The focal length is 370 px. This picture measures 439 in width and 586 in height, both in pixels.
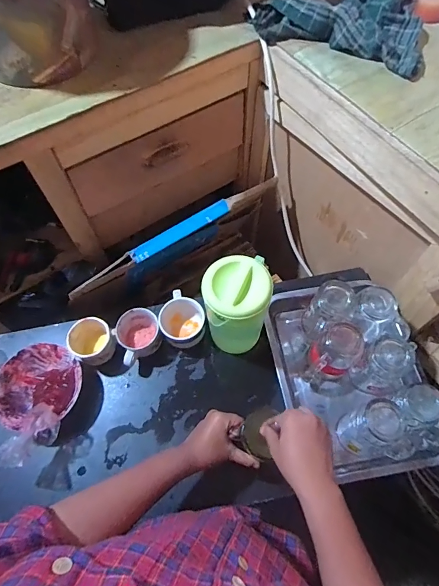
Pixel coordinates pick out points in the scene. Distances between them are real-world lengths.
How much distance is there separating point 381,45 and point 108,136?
51.2 cm

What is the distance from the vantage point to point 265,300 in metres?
0.567

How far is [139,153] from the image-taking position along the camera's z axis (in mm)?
742

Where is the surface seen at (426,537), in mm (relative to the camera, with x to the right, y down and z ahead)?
(705, 830, 1264)

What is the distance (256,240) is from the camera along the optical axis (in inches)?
44.73

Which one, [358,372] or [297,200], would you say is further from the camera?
[297,200]

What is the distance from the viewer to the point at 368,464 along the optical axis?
0.631 metres

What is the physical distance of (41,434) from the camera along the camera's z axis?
0.622 m

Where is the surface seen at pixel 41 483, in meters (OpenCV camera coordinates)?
(-0.313, 0.334, 0.652)

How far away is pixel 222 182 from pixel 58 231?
45.2 cm

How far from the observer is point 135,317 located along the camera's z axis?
0.742 m

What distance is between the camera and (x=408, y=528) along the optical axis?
1.312 m

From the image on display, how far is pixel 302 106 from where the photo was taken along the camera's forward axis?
0.708 metres

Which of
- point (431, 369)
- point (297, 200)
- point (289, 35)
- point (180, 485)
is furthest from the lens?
point (297, 200)

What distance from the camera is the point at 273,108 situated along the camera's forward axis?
77.8 cm

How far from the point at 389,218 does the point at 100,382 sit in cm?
63.0

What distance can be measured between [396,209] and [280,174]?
1.056 feet

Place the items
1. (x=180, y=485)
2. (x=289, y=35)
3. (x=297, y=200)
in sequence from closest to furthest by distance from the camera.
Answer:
1. (x=180, y=485)
2. (x=289, y=35)
3. (x=297, y=200)

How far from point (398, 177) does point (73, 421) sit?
0.712 m

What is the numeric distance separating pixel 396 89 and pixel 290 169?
10.97 inches

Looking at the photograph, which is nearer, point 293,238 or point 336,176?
point 336,176

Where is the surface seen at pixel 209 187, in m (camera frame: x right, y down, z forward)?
(-0.028, -0.290, 1.019)
